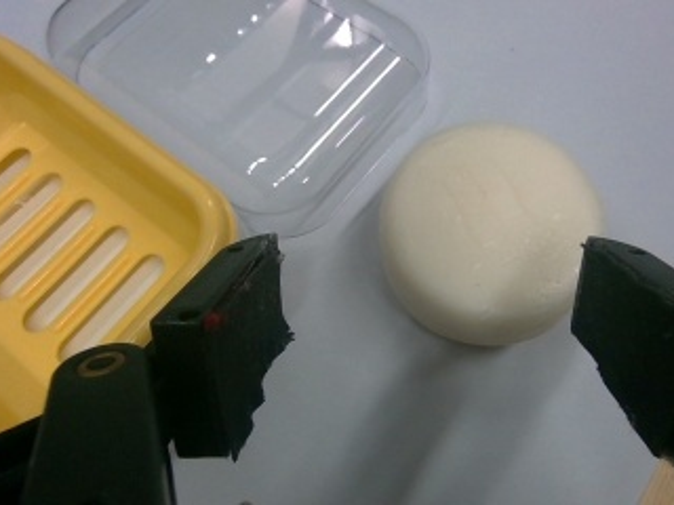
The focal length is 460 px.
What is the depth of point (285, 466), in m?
0.142
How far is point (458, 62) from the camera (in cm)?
19.0
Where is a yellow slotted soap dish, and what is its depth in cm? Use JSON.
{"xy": [41, 243], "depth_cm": 15.6}
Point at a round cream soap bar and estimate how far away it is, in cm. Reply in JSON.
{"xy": [491, 232], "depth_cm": 12.5}
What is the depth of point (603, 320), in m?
0.088
